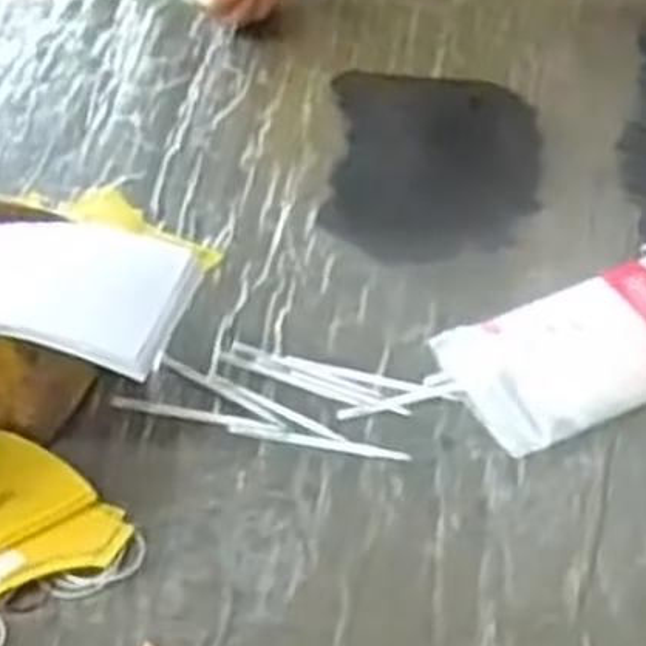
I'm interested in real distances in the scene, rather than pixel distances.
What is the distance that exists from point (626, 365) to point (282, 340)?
0.221 metres

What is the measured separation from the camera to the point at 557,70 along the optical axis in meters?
0.982

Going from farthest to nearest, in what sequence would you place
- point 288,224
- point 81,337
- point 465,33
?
point 465,33 > point 288,224 > point 81,337

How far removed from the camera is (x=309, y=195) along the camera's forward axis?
2.951ft

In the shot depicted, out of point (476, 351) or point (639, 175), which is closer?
point (476, 351)

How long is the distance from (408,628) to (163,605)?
5.13 inches

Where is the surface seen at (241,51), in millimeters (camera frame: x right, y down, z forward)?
(-68, -229, 1056)

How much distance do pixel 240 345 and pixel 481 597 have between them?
0.825 feet

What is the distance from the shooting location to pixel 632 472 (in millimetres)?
653

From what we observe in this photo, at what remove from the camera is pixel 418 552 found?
0.635 meters

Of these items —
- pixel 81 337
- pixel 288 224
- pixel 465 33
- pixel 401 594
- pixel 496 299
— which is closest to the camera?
pixel 401 594

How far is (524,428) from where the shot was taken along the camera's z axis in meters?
0.681

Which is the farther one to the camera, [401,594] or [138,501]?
[138,501]

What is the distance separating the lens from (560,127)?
2.980ft

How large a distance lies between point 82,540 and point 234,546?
0.083 metres

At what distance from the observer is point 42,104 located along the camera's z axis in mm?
1042

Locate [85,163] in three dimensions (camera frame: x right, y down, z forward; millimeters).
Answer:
(-182, -122, 963)

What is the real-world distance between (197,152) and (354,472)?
0.366m

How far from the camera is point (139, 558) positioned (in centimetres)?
65.7

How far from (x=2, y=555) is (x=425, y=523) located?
8.95 inches

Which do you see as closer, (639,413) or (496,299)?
(639,413)

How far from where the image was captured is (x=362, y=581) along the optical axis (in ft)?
2.054

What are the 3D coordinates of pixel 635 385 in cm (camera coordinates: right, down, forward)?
(18.2, 3.6, 68.9)
